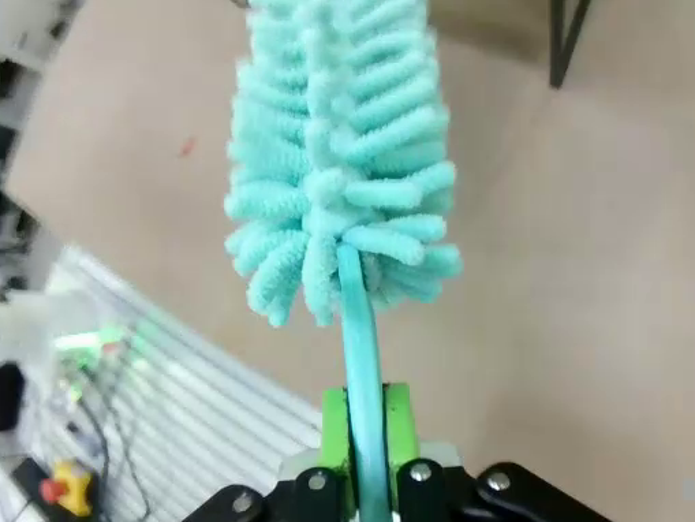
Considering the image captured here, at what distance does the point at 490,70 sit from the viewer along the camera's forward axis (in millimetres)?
451

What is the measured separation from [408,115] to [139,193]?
53.9 cm

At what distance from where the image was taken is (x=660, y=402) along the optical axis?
1.190 feet

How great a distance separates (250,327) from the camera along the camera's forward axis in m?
0.514

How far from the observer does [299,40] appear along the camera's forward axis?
6.13 inches

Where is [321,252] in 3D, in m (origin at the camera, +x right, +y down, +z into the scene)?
(-0.007, -0.003, 0.141)

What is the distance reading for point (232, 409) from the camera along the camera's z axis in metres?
0.671

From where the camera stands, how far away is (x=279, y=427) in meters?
0.642

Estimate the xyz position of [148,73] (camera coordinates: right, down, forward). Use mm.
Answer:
(-281, -265, 622)

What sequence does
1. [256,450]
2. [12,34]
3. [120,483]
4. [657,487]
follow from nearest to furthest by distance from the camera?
[657,487], [256,450], [120,483], [12,34]

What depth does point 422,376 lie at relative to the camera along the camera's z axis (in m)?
0.444

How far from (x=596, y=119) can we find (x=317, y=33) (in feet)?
1.183

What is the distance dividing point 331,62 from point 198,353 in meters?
0.626

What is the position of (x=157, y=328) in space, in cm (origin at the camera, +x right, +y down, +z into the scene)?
(-30.0, 10.6, 73.5)

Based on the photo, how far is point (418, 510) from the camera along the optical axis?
93mm

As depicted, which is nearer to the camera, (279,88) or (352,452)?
(352,452)

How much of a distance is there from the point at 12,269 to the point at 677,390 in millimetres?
2519

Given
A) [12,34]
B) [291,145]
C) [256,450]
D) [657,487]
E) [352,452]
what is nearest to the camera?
[352,452]

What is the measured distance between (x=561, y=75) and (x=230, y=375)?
566mm

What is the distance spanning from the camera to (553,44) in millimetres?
350

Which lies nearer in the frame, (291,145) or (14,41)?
(291,145)

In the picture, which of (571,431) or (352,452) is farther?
(571,431)

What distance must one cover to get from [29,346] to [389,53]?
29.42 inches
